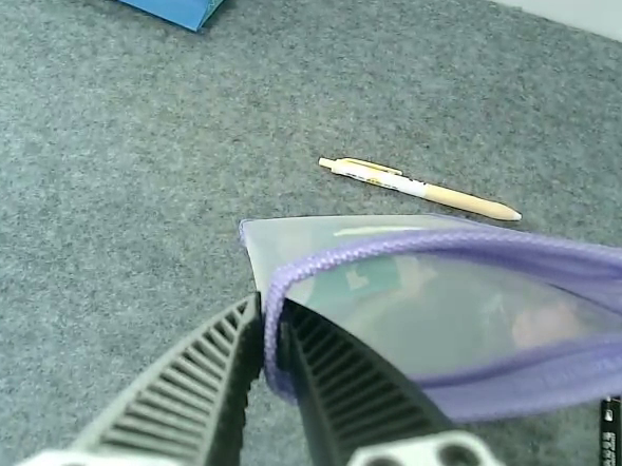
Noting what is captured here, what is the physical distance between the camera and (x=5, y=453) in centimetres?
25.0

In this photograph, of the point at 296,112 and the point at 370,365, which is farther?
the point at 296,112

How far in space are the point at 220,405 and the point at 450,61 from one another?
1.216 feet

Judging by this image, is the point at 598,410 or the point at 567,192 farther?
the point at 567,192

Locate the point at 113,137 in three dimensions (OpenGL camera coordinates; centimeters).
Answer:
(-14.0, 6.8, -33.5)

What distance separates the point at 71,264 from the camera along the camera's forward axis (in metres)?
0.295

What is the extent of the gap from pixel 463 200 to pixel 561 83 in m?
0.151

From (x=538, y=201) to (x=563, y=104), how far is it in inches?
3.80

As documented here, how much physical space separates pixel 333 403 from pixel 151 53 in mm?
349

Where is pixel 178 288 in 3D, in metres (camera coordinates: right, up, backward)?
(-0.082, -0.034, -0.295)

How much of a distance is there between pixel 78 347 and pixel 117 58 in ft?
0.720

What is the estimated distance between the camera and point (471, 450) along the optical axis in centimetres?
7.8

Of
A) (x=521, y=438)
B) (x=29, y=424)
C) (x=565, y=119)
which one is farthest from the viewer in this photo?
(x=565, y=119)

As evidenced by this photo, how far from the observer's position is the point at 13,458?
9.83 inches

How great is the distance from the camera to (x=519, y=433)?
0.279 m

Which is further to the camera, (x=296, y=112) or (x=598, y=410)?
(x=296, y=112)

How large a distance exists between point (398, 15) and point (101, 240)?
0.987 feet

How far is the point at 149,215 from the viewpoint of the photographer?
1.028 feet

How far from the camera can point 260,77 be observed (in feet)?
1.208

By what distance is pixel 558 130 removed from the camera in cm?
37.2

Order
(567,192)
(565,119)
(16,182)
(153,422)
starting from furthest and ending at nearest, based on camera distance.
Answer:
1. (565,119)
2. (567,192)
3. (16,182)
4. (153,422)

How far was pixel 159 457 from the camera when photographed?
78 millimetres

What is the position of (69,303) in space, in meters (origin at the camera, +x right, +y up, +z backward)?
(-0.146, -0.042, -0.286)
